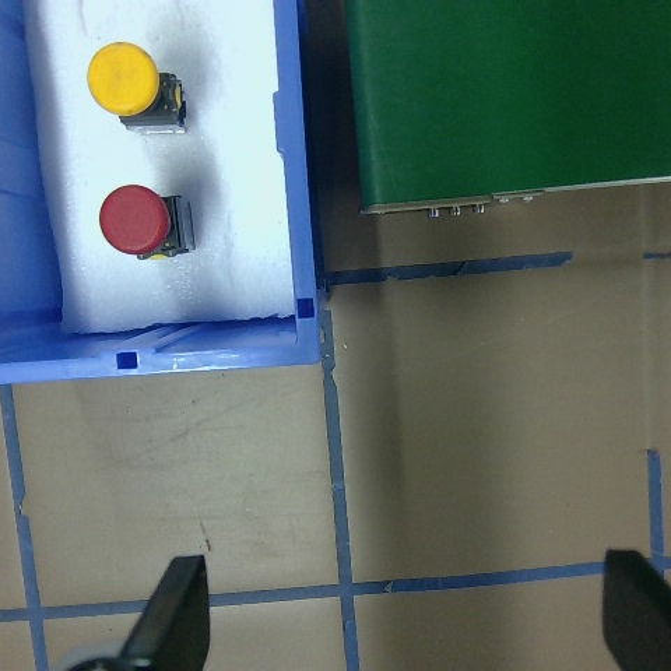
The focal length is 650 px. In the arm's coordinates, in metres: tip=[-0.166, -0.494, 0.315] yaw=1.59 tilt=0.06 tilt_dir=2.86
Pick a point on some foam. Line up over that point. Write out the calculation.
Foam: pixel (214, 42)
Going straight down, the gripper lands at: (363, 390)
Offset right in the picture ≈ -0.093 m
Offset up in the picture ≈ 0.239 m
Picture right, in the arm's axes = (cos(yaw), sin(yaw)) = (cos(1.59), sin(1.59)) = (-0.019, 1.000)
Picture up, in the arm's axes = (-sin(yaw), cos(yaw)) = (-1.000, -0.019)
Move = offset right × picture right + offset up × picture up = -0.093 × (-0.019, 1.000) + 0.239 × (-1.000, -0.019) = (-0.237, -0.098) m
Target = tip + move = (-0.166, -0.494) + (-0.237, -0.098) = (-0.403, -0.592) m
Length of the move = √((-0.237)² + (-0.098)²) = 0.256 m
Lined up already (within 0.02 m)? 0.256 ≥ 0.02, so no
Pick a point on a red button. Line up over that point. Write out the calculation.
Red button: pixel (133, 217)
Going straight down, the gripper lands at: (363, 390)
Offset right in the picture ≈ -0.129 m
Offset up in the picture ≈ 0.115 m
Picture right, in the arm's axes = (cos(yaw), sin(yaw)) = (cos(1.59), sin(1.59)) = (-0.019, 1.000)
Picture up, in the arm's axes = (-sin(yaw), cos(yaw)) = (-1.000, -0.019)
Move = offset right × picture right + offset up × picture up = -0.129 × (-0.019, 1.000) + 0.115 × (-1.000, -0.019) = (-0.113, -0.131) m
Target = tip + move = (-0.166, -0.494) + (-0.113, -0.131) = (-0.279, -0.625) m
Length of the move = √((-0.113)² + (-0.131)²) = 0.173 m
Lined up already (within 0.02 m)? 0.173 ≥ 0.02, so no
